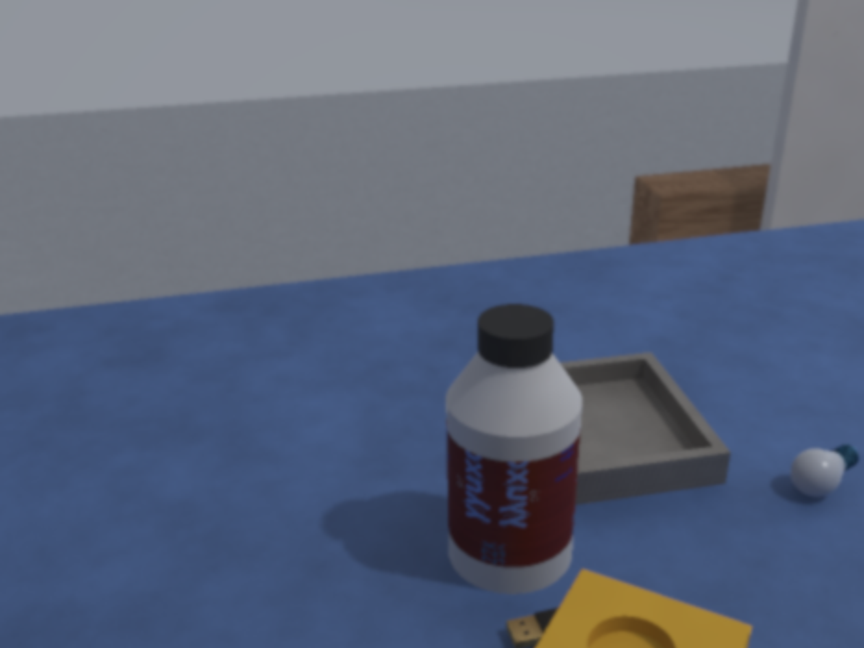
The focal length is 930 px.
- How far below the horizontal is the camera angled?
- 28°
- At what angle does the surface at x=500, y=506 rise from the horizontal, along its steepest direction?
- 90°
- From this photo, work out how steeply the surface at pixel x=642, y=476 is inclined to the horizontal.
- 90°
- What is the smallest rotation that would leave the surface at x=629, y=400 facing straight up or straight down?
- 0°
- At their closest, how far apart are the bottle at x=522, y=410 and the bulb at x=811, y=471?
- 12 cm
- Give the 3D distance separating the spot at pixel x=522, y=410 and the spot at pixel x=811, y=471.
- 17 cm
